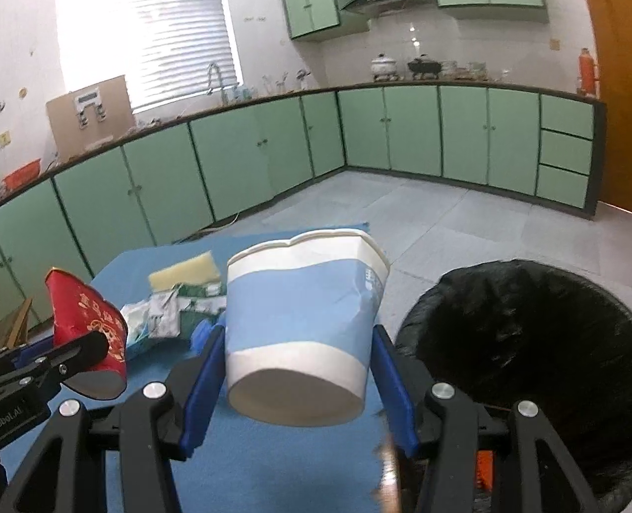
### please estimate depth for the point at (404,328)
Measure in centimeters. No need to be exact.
About 30 centimeters

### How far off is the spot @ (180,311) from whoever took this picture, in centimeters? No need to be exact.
About 32 centimeters

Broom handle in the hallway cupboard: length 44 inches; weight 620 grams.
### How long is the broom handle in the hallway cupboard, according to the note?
44 inches

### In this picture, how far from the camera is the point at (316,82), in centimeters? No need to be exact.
About 274 centimeters

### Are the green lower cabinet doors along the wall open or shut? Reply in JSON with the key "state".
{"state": "shut"}

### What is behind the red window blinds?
The blinds are white, not red; only bright light shows.

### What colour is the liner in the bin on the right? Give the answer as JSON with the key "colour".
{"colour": "black"}

